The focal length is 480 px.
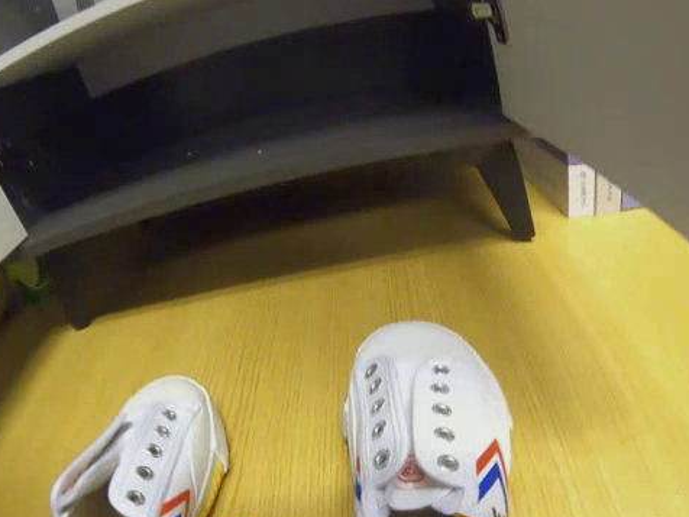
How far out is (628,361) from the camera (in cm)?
26.6

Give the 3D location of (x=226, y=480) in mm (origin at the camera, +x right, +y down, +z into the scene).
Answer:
(-75, 157, 254)

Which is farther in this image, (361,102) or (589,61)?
(361,102)

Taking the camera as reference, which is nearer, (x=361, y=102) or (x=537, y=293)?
(x=537, y=293)

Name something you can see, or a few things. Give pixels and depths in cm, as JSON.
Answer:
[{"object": "small box", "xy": [586, 183], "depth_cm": 41.6}, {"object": "dark bottom shelf", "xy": [269, 158], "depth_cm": 37.7}]

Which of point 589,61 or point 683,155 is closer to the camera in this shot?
point 683,155

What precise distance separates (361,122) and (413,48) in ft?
0.737

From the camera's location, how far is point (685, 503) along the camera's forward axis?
166 mm

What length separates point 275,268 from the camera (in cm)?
47.2

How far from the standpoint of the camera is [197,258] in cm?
53.6

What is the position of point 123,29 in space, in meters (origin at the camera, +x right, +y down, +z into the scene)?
(-0.227, -0.288, 0.399)

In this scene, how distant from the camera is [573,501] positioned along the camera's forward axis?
192 mm

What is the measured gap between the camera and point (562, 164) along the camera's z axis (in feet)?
1.386

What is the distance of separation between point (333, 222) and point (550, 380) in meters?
0.334

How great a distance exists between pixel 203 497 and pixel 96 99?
613 mm

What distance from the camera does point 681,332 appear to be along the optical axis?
0.275m

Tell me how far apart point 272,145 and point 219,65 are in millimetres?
249

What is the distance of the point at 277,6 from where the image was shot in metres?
0.519
